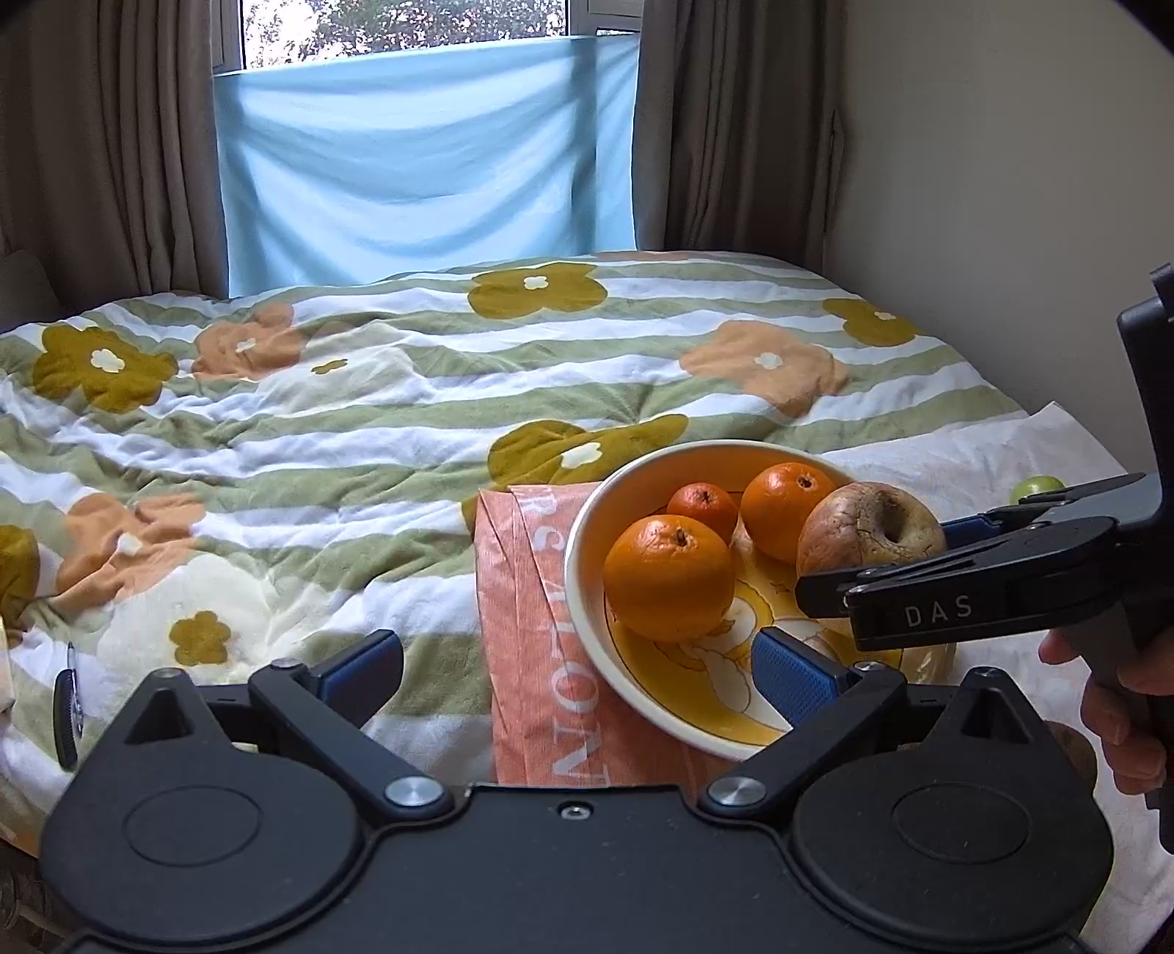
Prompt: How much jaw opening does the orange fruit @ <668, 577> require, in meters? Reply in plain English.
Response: The span of the orange fruit @ <668, 577> from edge to edge is 0.058 m.

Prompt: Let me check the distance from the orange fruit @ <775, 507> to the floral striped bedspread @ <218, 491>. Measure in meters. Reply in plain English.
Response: The Euclidean distance from the orange fruit @ <775, 507> to the floral striped bedspread @ <218, 491> measures 0.692 m.

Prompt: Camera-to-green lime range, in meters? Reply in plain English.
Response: The camera is separated from the green lime by 0.280 m.

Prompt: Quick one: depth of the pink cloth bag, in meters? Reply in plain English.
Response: Relative to the camera, the pink cloth bag sits at a depth of 0.216 m.

